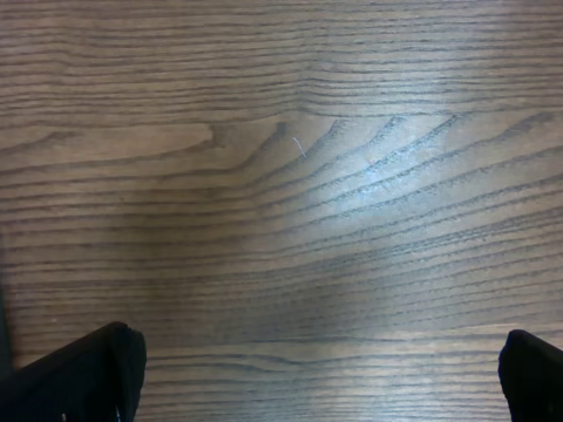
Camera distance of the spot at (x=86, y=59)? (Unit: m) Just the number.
0.211
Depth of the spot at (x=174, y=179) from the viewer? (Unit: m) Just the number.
0.212
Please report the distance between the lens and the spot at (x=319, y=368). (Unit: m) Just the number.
0.214
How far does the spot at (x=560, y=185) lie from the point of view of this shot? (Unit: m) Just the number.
0.196
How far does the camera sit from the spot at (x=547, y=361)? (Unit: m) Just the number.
0.073
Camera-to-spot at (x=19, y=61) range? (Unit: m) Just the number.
0.214
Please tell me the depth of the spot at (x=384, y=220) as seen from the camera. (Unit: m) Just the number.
0.205
